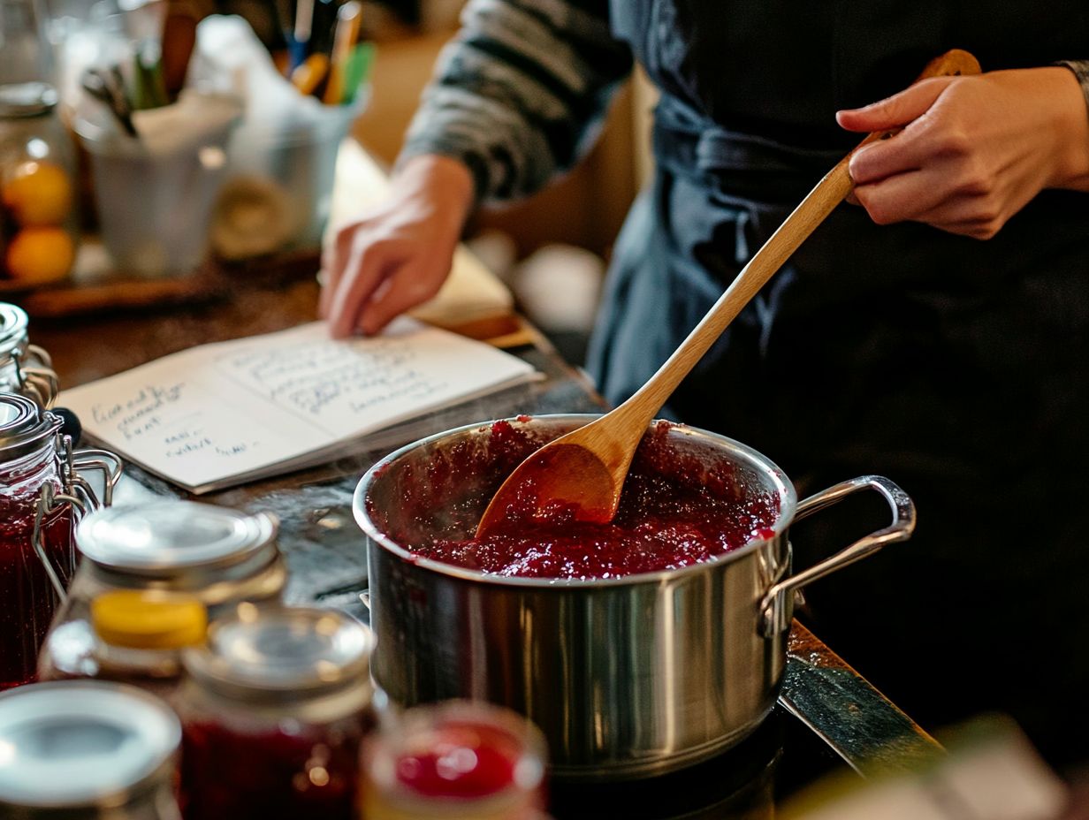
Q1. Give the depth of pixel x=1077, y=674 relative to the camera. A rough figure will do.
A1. In camera coordinates, pixel x=1077, y=674 has a depth of 132 cm.

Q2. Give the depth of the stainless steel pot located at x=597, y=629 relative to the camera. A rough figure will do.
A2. In camera coordinates, the stainless steel pot located at x=597, y=629 has a depth of 82 cm.

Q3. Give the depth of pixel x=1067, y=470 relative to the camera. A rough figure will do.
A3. In camera coordinates, pixel x=1067, y=470 has a depth of 129 cm.

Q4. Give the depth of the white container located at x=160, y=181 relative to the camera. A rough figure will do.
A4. In camera coordinates, the white container located at x=160, y=181 has a depth of 154 cm.

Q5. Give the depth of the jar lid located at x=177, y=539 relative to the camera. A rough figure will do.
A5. In camera coordinates, the jar lid located at x=177, y=539 has a depth of 75 cm.

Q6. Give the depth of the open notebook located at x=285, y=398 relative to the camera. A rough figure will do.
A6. In camera coordinates, the open notebook located at x=285, y=398 has a depth of 132 cm.

